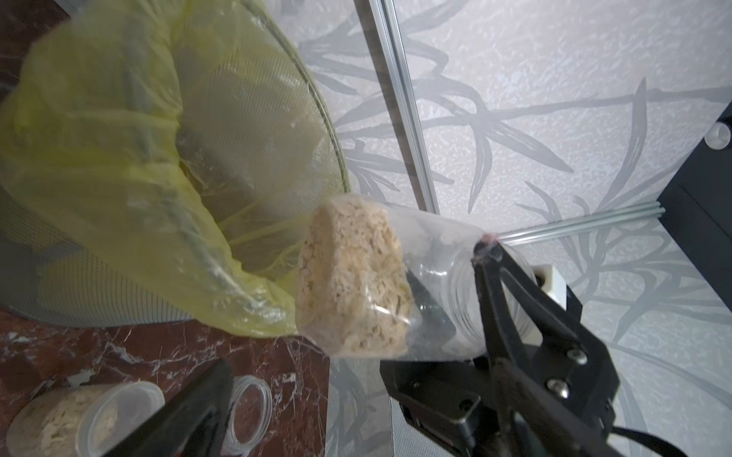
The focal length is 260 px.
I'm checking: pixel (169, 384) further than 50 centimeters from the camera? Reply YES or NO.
NO.
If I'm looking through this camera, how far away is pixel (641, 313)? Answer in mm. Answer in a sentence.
In camera coordinates, pixel (641, 313) has a depth of 604 millimeters.
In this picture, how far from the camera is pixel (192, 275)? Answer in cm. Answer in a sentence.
From the lens, pixel (192, 275) is about 11.9 centimeters away.
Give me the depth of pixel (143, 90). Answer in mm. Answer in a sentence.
The estimated depth of pixel (143, 90) from the camera is 111 millimeters.
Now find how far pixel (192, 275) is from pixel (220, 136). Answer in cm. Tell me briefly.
Straight-line distance, pixel (220, 136) to pixel (192, 275): 28.6 centimeters.
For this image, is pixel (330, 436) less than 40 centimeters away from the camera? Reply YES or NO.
NO.
